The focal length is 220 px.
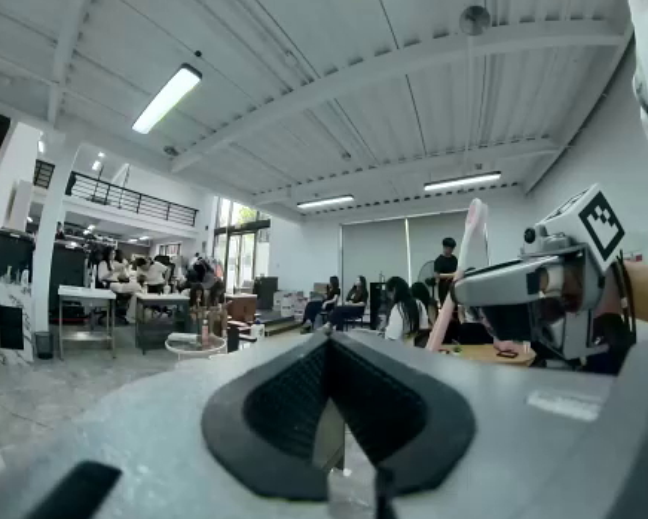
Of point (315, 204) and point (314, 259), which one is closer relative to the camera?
point (315, 204)

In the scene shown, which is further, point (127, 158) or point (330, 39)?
point (127, 158)

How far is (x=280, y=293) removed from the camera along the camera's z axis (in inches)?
214.85

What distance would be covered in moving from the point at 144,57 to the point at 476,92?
10.335 ft

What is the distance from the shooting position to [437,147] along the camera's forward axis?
2696 millimetres

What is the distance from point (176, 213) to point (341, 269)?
478.8 cm

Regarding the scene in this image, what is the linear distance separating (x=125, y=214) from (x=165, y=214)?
113.2 centimetres

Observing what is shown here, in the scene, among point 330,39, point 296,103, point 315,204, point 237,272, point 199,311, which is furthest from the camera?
point 237,272

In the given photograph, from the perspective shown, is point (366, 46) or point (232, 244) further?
point (232, 244)

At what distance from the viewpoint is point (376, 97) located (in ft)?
6.063

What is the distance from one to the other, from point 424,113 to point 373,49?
102.7cm

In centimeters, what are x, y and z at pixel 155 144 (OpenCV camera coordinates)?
(-245.0, -157.9, 250.1)

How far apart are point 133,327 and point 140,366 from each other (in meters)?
1.034

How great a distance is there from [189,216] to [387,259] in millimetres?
5443

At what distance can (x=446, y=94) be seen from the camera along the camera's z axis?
1.699 metres

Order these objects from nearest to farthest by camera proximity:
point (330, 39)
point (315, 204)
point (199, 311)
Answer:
point (330, 39) < point (199, 311) < point (315, 204)

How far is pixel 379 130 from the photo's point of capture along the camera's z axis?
2385mm

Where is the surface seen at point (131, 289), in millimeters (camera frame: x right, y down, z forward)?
(-2871, 536, 2781)

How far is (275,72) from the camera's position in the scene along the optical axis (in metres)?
1.529

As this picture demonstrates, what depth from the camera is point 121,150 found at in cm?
224.6

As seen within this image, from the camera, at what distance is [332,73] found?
1.563 meters

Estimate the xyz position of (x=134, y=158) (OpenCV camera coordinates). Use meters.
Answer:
(-2.764, -1.378, 2.448)

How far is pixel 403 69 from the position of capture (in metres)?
1.310
